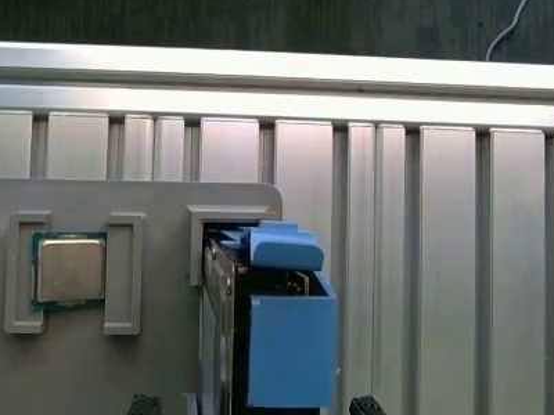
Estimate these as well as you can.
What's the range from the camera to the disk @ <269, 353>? Estimated at 13.0 cm.
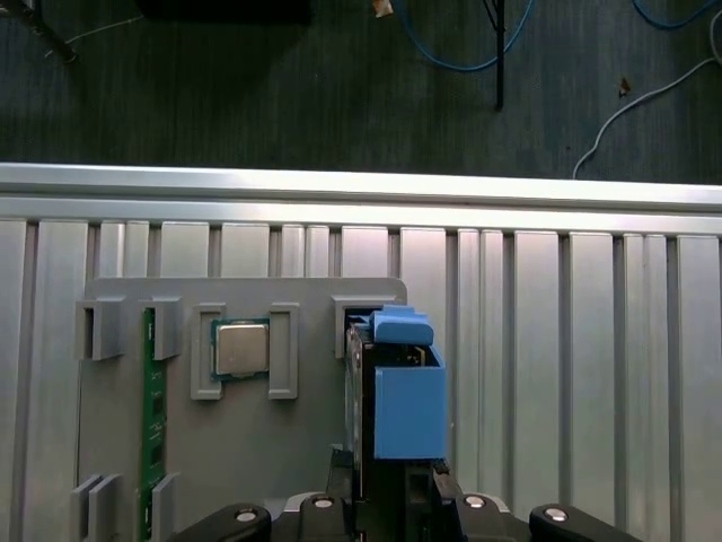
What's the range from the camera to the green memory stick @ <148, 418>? Estimated at 25.7 cm.
